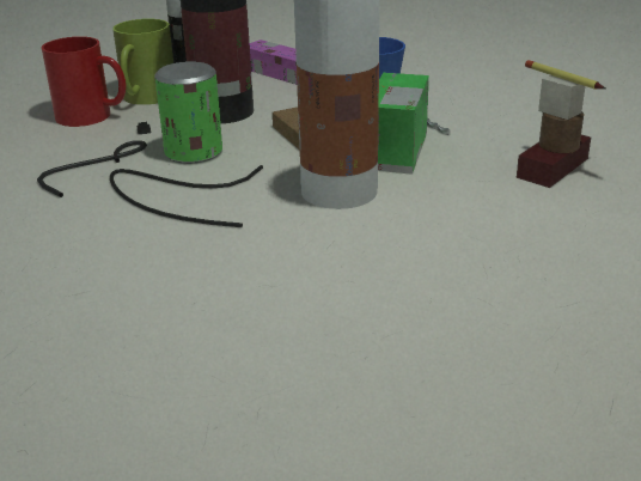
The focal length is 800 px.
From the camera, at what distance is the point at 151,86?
1.158m

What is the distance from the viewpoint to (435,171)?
0.957 meters

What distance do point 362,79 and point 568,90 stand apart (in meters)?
0.245

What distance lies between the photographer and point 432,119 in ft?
3.603

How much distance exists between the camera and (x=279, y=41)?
56.28 inches

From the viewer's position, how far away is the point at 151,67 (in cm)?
114.5

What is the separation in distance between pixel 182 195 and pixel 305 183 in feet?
0.478

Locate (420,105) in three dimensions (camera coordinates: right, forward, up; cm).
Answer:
(12.0, 95.5, 16.2)

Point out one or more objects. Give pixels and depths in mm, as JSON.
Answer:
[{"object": "mug", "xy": [142, 56], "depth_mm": 1134}, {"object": "cylinder", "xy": [561, 133], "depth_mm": 911}, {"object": "can", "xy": [189, 111], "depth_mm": 953}]

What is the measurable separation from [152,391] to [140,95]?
63.9 centimetres

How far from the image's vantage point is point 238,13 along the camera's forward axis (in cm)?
103.9

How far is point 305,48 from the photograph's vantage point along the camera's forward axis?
803mm

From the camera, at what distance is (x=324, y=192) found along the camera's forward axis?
0.874 meters

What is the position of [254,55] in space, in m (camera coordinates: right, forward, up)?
(-0.106, 1.268, 0.296)

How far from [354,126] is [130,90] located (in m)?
0.437

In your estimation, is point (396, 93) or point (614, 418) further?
point (396, 93)
